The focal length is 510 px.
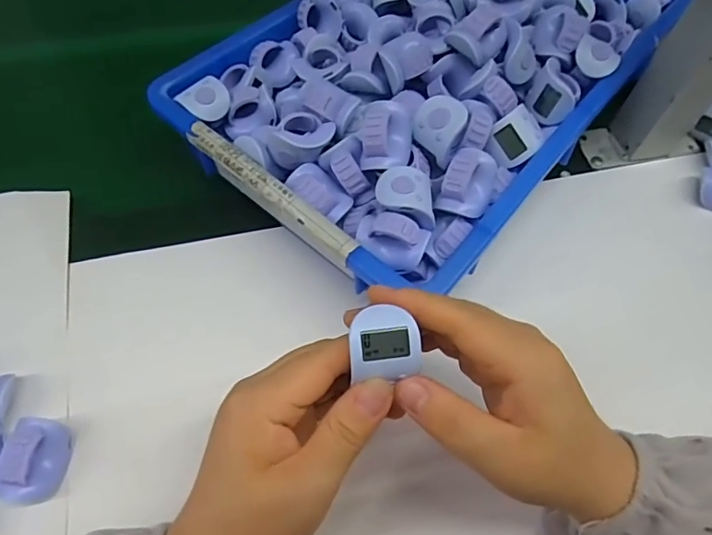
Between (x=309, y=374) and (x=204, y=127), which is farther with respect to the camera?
(x=204, y=127)

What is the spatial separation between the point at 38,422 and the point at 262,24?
0.313 metres

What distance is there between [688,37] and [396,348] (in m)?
0.297

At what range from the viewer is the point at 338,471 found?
0.210 meters

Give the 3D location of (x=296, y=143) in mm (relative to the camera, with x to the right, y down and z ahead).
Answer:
(-36, -75, 311)

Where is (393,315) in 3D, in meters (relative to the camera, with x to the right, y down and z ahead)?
(0.016, 0.020, 0.221)

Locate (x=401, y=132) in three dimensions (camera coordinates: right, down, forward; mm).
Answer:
(28, -83, 315)

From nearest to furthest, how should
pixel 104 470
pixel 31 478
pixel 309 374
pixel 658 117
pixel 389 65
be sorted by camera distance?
1. pixel 309 374
2. pixel 31 478
3. pixel 104 470
4. pixel 389 65
5. pixel 658 117

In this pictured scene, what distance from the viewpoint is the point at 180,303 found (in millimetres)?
390

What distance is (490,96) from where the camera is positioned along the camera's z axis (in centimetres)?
32.1

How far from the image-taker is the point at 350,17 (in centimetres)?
40.9

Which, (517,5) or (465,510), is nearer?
(465,510)

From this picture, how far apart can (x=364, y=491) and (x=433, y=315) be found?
127 millimetres

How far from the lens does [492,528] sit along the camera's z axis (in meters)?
0.281

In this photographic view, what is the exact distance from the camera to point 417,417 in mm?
220

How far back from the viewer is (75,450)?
0.966 ft

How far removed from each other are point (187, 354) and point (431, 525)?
20.4 cm

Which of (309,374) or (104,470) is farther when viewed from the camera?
(104,470)

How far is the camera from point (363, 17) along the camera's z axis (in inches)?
16.00

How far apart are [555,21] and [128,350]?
0.376m

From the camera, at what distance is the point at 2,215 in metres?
0.365

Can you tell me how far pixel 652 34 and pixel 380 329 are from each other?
0.325 m

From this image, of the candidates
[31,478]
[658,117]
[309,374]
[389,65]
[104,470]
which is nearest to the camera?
[309,374]
